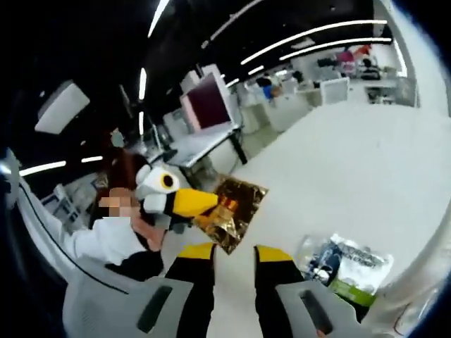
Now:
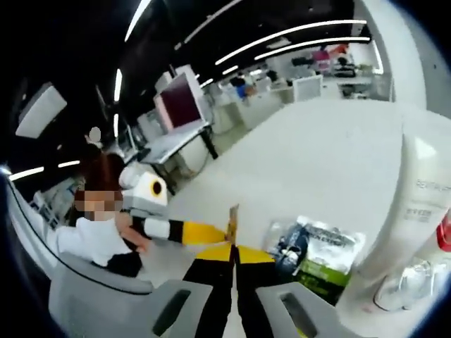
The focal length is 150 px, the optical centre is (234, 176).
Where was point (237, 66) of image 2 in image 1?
[263, 66]
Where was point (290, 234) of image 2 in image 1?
[323, 251]
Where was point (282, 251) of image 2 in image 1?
[314, 270]
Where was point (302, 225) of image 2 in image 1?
[335, 243]
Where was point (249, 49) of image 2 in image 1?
[274, 49]
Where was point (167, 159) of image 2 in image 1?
[195, 162]
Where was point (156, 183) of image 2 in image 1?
moved
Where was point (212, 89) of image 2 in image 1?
[238, 89]
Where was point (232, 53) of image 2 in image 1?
[257, 52]
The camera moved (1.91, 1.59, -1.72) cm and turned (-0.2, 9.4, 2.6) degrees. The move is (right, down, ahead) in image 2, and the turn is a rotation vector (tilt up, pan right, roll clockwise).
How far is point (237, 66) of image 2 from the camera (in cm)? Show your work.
Same point in image 1: (263, 66)
Lens distortion: too large to triangulate
Depth ~ 351.1 cm
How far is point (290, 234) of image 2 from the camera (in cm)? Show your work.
Same point in image 1: (323, 251)
Lens distortion: too large to triangulate
Depth ~ 21.0 cm
